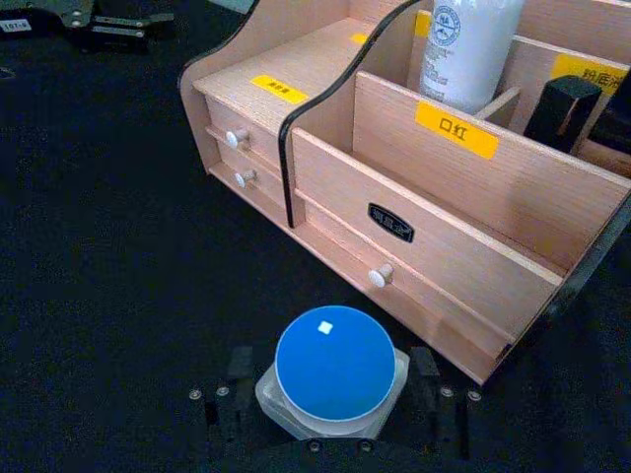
Operator: For this image, is the spot at <309, 48> less than 50 cm away from the camera?
A: Yes
B: No
Robot: A
Operator: For this image, is the spot at <428, 60> less than 36 cm away from the camera?
A: No
B: Yes
Robot: B
Operator: For this image, is the spot at <546, 301> less than 10 cm away from the camera?
A: No
B: Yes
Robot: A
Operator: For this image, is the spot at <218, 187> less than 20 cm away from the camera?
A: Yes
B: No
Robot: B
